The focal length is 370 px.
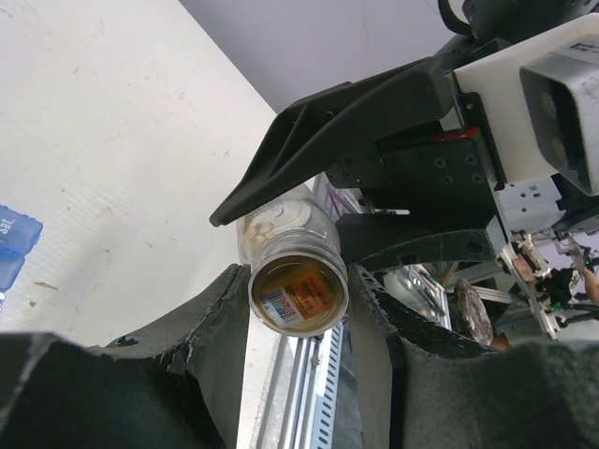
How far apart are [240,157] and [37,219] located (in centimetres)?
28.6

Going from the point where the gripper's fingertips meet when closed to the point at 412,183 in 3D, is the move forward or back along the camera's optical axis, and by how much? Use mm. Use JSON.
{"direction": "forward", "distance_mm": 38}

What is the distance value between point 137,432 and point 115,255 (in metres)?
0.326

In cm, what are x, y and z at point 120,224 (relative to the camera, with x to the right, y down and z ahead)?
(-16.8, -0.4, 34.1)

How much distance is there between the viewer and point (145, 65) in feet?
1.486

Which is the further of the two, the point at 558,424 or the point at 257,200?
the point at 257,200

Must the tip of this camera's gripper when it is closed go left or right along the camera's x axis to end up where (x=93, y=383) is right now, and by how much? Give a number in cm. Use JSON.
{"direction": "left", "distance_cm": 1.8}

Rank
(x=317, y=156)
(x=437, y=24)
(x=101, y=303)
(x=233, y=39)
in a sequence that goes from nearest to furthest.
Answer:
(x=317, y=156) → (x=101, y=303) → (x=437, y=24) → (x=233, y=39)

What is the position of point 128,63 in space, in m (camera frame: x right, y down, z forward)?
(-0.204, -0.196, 0.432)

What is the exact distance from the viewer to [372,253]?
7.52 inches

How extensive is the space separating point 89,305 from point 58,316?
2.3 cm

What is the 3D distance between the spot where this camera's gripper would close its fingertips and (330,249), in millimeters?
16

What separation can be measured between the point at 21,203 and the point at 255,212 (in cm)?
21.8

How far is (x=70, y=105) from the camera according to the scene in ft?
1.145

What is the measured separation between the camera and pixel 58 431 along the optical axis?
31mm

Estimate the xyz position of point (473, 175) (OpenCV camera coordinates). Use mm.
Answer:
(77, -24, 163)

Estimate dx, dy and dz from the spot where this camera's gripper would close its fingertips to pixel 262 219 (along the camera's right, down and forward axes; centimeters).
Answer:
(-1.8, -2.2, 2.4)

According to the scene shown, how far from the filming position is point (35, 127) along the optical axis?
1.031 ft

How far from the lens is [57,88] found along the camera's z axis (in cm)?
34.6

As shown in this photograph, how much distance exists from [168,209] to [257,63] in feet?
1.267

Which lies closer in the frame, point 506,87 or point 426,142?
point 506,87

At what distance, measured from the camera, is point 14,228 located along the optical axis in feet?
0.822

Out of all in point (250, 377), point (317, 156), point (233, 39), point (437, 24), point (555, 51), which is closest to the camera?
point (250, 377)

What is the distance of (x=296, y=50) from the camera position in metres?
0.636

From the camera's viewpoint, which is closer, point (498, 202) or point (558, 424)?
point (558, 424)

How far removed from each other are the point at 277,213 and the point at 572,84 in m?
0.117

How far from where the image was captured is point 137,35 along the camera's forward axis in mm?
462
